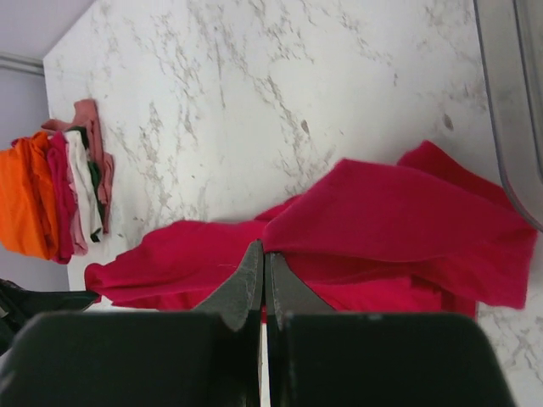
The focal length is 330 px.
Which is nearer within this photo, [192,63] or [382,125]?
[382,125]

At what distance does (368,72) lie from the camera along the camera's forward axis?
11.16 inches

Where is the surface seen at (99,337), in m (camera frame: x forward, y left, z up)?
(0.033, 0.017, -0.013)

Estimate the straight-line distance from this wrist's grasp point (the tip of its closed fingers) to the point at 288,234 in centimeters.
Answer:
1.4

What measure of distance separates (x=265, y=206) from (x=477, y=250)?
206mm

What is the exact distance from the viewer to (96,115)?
60.4cm

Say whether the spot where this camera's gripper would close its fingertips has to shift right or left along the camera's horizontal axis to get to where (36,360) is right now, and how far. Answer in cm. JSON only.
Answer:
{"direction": "left", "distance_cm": 2.0}

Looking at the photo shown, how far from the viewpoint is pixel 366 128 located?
0.289m

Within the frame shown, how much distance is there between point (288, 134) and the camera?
1.119ft

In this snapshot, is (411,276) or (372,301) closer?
(411,276)

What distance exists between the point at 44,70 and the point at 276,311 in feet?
3.059

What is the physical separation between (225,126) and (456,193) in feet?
0.877

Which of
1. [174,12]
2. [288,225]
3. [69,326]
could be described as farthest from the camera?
[174,12]

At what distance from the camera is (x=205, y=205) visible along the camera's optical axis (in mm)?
434

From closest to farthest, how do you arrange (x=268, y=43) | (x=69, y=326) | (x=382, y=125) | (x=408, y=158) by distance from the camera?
(x=69, y=326), (x=408, y=158), (x=382, y=125), (x=268, y=43)

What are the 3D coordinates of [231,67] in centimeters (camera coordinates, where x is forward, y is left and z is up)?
(38.6, 4.5, 16.0)

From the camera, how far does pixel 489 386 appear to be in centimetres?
3.0

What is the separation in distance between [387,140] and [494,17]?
12.8 centimetres

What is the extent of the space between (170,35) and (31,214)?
15.11 inches

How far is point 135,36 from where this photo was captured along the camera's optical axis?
509mm

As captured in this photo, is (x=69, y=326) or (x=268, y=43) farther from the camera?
(x=268, y=43)

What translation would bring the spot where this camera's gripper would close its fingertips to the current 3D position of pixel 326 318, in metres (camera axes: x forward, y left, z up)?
(-0.115, -0.008, 0.009)

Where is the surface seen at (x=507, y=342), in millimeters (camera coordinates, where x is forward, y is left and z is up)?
(234, -170, -99)

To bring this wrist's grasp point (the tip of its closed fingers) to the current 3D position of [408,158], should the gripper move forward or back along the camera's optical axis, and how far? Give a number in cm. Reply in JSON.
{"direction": "forward", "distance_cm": 9.8}

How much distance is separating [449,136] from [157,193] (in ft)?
1.315

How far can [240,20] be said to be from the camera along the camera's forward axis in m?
0.371

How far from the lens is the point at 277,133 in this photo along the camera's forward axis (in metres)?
0.351
